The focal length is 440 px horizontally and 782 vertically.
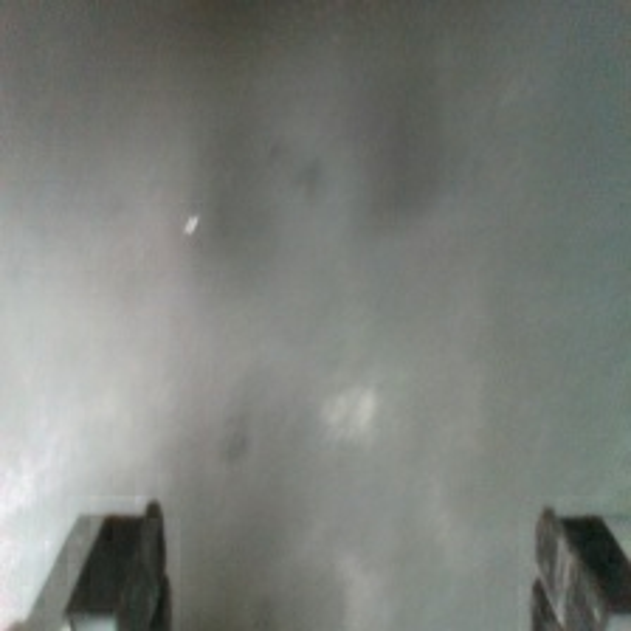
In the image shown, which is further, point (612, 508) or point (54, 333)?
point (612, 508)

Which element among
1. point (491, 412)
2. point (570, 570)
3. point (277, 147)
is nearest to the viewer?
point (570, 570)

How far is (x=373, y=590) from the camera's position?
0.456ft

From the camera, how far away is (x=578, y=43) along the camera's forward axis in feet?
0.36

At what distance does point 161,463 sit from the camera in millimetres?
117

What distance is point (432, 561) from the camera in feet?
0.46

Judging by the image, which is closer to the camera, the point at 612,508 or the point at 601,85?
the point at 601,85

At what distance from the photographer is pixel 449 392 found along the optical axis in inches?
5.01

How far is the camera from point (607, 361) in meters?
0.13

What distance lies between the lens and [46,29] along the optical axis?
9.1cm

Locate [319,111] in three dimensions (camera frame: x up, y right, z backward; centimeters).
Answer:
(2.6, 0.0, -10.4)

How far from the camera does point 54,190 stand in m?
0.10

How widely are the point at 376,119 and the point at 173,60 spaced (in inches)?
1.83

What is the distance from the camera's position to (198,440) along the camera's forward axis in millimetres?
118

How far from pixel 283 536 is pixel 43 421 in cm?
6.4

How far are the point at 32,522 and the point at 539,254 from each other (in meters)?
0.14

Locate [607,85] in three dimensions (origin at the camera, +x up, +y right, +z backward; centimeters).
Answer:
(3.2, 7.4, -11.4)

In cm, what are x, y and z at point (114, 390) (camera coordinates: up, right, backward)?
(-1.1, -5.1, -11.1)

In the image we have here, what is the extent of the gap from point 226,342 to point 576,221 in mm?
96

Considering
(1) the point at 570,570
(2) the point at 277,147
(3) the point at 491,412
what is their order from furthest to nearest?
(3) the point at 491,412 → (2) the point at 277,147 → (1) the point at 570,570

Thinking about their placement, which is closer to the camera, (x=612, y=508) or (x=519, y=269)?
(x=519, y=269)

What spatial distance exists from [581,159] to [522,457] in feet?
0.17

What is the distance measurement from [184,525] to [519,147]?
10.5 centimetres
